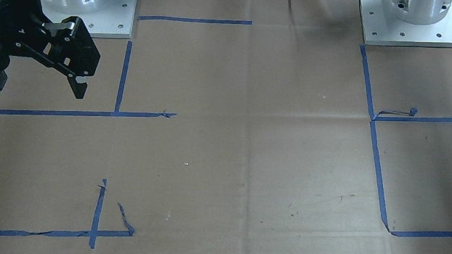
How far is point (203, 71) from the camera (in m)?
1.025
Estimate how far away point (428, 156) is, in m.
0.946
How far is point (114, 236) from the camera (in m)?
0.839
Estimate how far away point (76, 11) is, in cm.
105.6
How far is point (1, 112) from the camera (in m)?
0.948
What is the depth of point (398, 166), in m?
0.935
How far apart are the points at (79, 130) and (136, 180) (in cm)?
15.6
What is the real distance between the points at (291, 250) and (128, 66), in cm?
50.6
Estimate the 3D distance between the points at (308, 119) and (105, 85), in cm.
40.4
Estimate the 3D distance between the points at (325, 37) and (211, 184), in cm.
41.9
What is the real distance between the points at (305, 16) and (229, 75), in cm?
23.3
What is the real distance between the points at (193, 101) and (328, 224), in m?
0.356
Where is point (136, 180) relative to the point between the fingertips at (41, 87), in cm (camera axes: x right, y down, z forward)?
1.5, 12.0, 31.8
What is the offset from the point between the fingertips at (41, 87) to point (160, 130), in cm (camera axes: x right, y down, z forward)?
4.4, 2.8, 37.1
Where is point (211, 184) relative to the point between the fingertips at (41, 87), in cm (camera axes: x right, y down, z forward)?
14.7, 12.8, 32.2
